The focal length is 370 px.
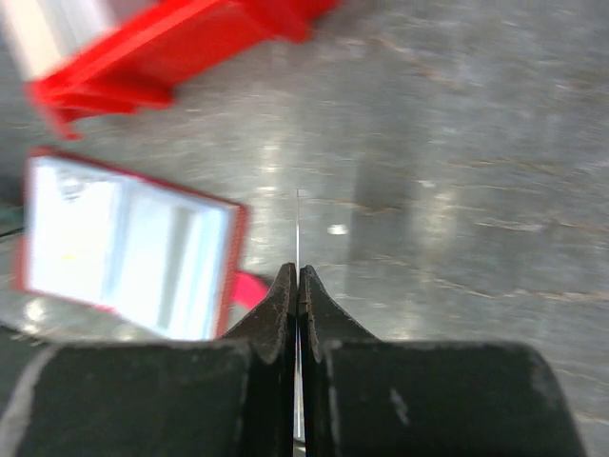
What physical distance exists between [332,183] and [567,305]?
14.2 cm

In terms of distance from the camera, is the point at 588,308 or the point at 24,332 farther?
the point at 24,332

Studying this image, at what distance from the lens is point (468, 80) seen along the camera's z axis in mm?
187

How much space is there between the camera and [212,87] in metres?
0.219

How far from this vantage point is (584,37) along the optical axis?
0.566ft

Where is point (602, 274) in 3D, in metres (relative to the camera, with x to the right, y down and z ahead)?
(0.155, 0.023, 0.190)

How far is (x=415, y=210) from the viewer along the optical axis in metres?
0.206

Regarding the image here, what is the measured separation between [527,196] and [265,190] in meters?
0.143

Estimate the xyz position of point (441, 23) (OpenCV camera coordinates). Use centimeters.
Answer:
(6.9, -10.3, 18.5)

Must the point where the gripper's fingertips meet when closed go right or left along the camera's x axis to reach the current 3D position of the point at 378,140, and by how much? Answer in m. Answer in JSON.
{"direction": "right", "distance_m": 0.043}

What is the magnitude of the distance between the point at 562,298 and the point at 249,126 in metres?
0.197

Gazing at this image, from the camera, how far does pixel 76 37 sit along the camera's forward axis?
17.1cm

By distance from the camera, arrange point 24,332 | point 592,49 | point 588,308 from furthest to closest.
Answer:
point 24,332 > point 588,308 > point 592,49

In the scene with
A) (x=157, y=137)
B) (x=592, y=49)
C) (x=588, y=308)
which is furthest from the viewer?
(x=157, y=137)

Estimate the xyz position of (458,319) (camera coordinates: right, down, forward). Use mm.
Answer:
(89, 51, 212)

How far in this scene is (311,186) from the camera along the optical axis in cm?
21.7

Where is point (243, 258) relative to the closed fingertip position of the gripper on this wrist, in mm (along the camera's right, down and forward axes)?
(-36, 1, 87)

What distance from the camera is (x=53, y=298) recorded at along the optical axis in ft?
0.927

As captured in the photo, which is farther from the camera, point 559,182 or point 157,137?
point 157,137

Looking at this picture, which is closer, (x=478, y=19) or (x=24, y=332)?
(x=478, y=19)

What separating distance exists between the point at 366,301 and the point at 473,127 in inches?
4.43

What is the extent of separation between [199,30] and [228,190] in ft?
0.306

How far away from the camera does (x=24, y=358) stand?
11.85 inches

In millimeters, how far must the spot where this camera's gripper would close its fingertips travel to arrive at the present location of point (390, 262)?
84

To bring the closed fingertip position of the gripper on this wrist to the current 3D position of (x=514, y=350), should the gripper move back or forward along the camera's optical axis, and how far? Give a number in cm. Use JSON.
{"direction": "back", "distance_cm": 11.5}

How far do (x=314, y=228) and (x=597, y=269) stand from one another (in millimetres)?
150

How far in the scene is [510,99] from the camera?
184mm
